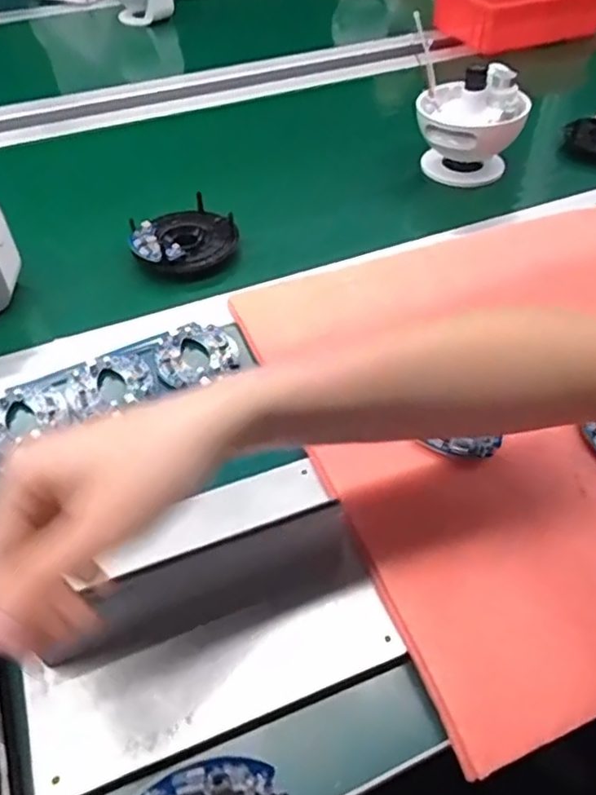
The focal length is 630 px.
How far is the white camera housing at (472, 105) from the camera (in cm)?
71.3
